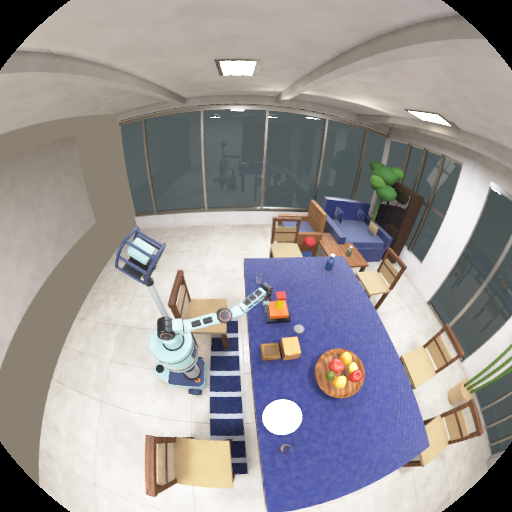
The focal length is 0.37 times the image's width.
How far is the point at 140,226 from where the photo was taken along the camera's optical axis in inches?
169.80

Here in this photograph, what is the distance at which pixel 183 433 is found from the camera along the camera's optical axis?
1256 millimetres

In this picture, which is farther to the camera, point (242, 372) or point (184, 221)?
point (184, 221)

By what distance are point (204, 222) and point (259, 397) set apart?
403.5cm

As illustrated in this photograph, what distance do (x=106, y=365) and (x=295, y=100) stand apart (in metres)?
5.478

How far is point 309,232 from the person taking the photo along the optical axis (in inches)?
130.84

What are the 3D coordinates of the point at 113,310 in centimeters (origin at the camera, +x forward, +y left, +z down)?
(237.5, 228.3, 87.3)

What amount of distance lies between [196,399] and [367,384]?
171.6 cm

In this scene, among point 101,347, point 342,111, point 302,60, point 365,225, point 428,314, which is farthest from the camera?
point 365,225

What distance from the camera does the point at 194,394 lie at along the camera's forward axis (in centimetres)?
162.5

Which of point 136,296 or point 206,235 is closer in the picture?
point 136,296

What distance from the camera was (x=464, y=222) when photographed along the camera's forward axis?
1779 millimetres

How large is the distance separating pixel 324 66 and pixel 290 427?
2837 mm

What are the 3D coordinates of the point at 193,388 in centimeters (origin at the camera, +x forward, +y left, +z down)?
(159.1, 65.6, 139.0)

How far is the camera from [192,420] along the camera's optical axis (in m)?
1.396

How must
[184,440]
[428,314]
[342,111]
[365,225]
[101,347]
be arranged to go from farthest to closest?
1. [365,225]
2. [342,111]
3. [428,314]
4. [101,347]
5. [184,440]

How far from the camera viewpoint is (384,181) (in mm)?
2984

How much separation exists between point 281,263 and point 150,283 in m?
1.638

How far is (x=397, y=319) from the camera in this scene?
8.072ft

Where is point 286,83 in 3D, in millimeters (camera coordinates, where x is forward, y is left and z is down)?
(1834, -418, -2363)

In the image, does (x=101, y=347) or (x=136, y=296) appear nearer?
(x=101, y=347)

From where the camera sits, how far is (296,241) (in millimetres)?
3168

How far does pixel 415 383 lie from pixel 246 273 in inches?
94.32
